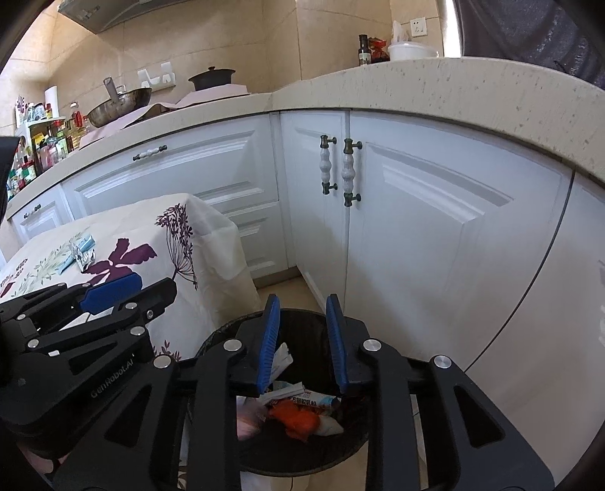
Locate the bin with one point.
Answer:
(219,336)

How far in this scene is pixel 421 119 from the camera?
20.9 cm

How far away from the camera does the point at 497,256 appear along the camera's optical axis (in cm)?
16.9

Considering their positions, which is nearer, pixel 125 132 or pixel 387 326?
pixel 387 326

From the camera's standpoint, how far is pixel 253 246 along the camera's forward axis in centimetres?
87.0

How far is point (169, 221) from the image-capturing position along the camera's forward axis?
0.307 metres

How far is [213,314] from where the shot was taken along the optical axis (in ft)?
1.458

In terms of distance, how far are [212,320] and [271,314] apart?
1.223ft

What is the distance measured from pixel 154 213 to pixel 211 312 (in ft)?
0.731

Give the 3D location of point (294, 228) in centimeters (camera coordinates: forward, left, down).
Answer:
(84.6, 3.1, -5.5)

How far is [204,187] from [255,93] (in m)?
0.697

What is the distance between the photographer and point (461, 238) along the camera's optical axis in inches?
8.35

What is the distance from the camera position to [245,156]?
691 millimetres

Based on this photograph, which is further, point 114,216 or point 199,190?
point 199,190

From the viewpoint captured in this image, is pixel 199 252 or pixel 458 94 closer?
pixel 458 94

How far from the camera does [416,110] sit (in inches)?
7.30

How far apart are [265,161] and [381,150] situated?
503 millimetres

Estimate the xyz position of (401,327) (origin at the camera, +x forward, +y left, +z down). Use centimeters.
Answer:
(35.9, -16.8, 14.4)
